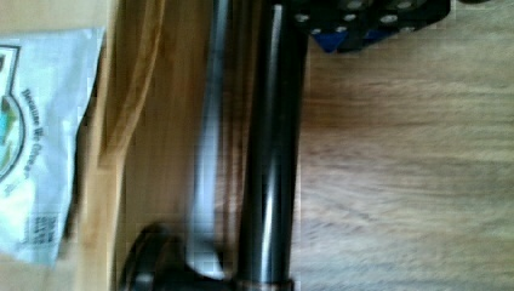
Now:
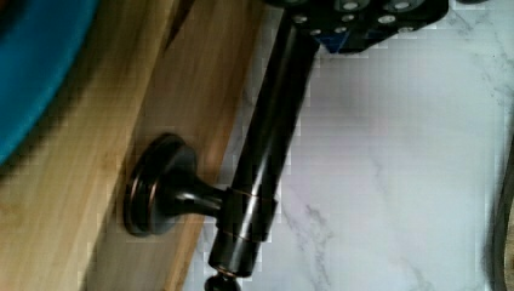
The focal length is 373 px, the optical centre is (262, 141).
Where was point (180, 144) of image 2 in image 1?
moved
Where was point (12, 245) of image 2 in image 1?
out of view
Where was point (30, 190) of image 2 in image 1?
out of view
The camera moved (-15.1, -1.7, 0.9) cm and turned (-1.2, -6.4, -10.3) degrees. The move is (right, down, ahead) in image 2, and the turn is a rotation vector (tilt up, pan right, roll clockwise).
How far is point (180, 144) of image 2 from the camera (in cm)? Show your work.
Same point in image 1: it moved, so can't triangulate
Estimated depth ≈ 17.0 cm
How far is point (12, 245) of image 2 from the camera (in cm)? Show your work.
Same point in image 1: out of view, so can't triangulate
Estimated depth ≈ 14.1 cm
